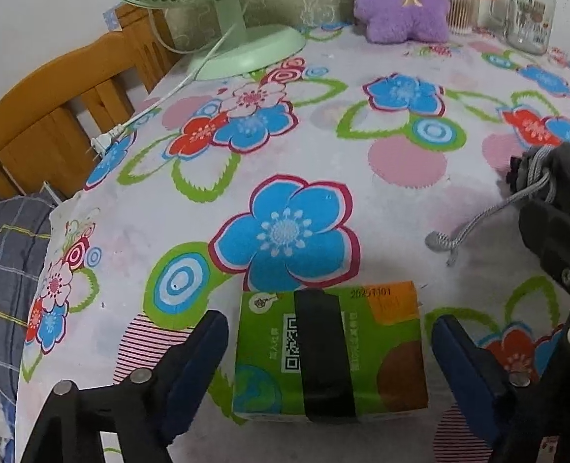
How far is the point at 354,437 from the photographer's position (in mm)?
102

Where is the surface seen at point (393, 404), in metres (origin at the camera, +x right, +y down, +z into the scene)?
(0.036, 0.061, 0.088)

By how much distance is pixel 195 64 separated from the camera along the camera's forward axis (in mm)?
361

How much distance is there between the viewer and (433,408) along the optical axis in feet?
0.33

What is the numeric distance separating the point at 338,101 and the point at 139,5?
0.830ft

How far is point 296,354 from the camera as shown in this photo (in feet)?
0.35

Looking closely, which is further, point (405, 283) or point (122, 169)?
point (122, 169)

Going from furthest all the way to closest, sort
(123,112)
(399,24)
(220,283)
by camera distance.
(123,112)
(399,24)
(220,283)

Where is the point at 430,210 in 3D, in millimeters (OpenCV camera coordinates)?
(84, -12, 161)

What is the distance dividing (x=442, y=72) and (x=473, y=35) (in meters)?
0.21

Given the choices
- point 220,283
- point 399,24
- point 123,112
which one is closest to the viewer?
point 220,283

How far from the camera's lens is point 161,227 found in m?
0.20

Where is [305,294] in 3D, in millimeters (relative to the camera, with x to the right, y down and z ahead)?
(8, 26, 120)

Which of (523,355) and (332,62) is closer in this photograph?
(523,355)

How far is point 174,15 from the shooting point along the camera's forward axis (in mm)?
419

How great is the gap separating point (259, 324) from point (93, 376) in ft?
0.40

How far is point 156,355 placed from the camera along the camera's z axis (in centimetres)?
14.3

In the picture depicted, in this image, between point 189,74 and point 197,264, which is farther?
point 189,74

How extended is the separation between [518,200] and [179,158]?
0.26 meters

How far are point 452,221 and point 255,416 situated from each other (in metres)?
0.14

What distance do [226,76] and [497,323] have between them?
0.37 m

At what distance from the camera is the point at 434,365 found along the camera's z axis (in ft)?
0.37

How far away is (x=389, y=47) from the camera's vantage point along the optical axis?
12.74 inches
